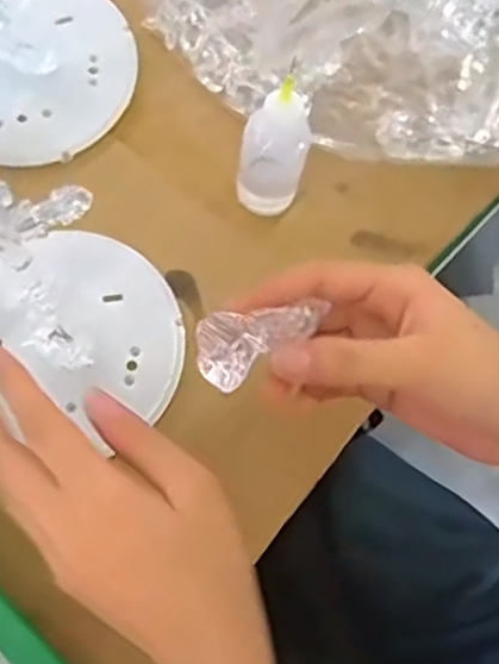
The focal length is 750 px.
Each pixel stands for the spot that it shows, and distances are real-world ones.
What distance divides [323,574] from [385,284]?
0.253m

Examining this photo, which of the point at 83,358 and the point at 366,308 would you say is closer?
the point at 366,308

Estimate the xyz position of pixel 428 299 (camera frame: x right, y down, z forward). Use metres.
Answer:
(0.071, -0.013, 0.309)

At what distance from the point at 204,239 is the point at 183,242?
0.012m

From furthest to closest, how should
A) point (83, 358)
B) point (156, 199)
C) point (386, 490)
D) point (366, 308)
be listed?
point (386, 490), point (156, 199), point (83, 358), point (366, 308)

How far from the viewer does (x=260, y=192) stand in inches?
16.74

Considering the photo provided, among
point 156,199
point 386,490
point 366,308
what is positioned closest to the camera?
point 366,308

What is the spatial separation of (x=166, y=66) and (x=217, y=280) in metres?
0.138

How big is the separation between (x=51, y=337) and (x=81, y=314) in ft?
0.080

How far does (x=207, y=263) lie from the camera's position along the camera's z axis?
0.427 metres

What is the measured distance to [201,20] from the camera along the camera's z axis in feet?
1.492

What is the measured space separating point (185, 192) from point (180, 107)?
0.054 meters

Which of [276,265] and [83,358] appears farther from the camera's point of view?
[276,265]

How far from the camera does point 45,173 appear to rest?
43.0 centimetres

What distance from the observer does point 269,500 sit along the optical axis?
15.62 inches

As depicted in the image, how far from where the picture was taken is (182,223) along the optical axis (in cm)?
43.1

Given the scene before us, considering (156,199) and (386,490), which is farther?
(386,490)

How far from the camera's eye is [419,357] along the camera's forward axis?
29.7 centimetres

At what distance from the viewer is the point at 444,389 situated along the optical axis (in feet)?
0.975

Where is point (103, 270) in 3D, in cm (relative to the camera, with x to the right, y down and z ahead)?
(-8.3, -3.4, 41.5)

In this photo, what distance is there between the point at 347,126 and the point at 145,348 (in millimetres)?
177

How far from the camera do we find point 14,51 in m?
0.437

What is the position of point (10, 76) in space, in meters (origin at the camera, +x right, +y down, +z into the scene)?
(-0.143, -0.150, 0.441)
